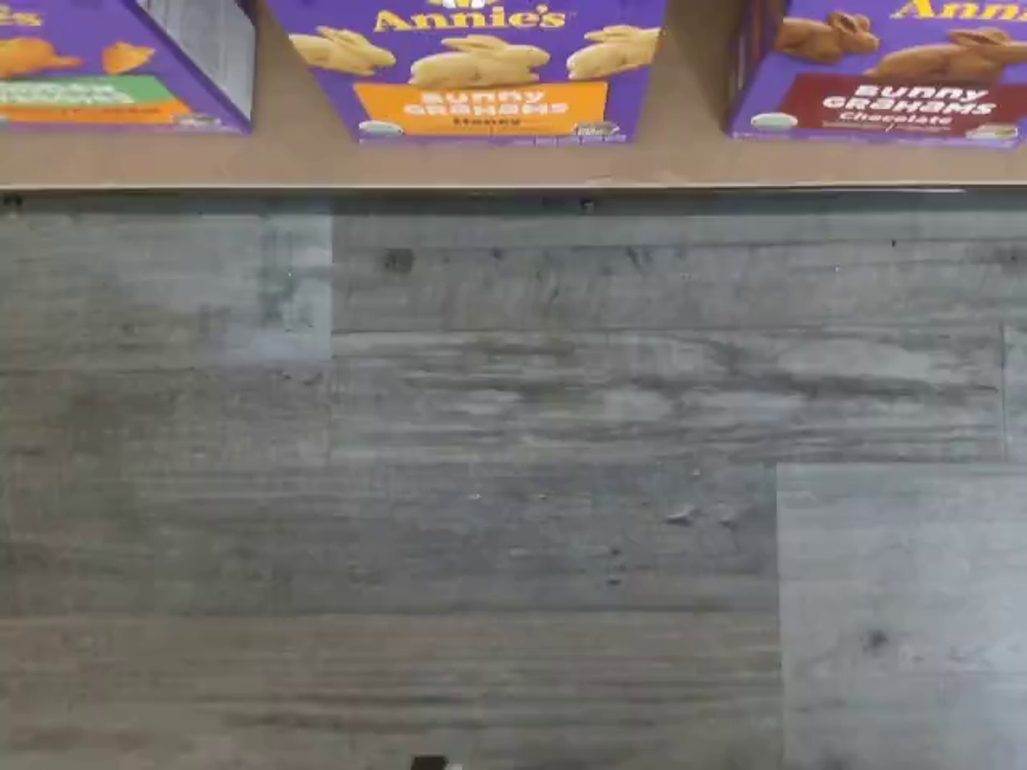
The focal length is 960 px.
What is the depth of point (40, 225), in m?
0.56
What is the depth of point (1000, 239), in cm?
53.8
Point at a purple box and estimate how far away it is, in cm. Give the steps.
Location: (551, 72)
Opposite edges: (315, 72), (647, 72)
Span in pixels = 647 - 315 = 332 px
True span ≈ 13.3 cm
Distance from the camera = focal length * true span / span in pixels = 960 * 13.3 / 332 = 38.5 cm
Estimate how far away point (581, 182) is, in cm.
48.1
